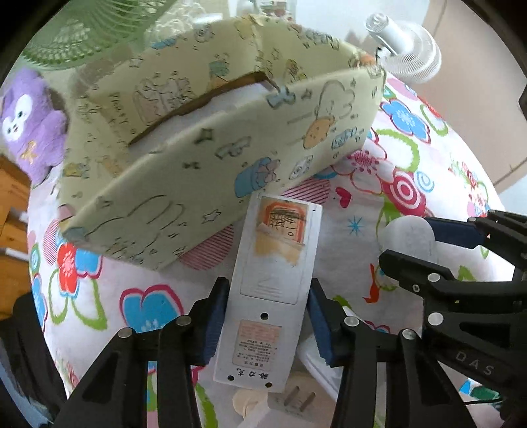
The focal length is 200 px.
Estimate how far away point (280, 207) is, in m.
0.118
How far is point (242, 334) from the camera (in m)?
0.095
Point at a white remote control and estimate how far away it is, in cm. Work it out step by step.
Position in the image: (275, 286)
Endpoints: (230, 285), (306, 302)
Size in pixels = √((306 - 230)² + (302 - 285)²) = 78 px
Actual size ≈ 4.2 cm
Distance from the camera = focal length × actual size / size in pixels = 200 × 4.2 / 78 = 10.8 cm
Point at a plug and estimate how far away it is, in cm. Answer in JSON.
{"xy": [296, 399], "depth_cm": 10.8}
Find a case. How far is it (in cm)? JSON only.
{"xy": [410, 235], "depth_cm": 11.4}
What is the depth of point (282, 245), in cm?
11.2
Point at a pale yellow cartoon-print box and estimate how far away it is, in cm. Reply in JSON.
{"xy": [210, 158], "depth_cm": 7.3}
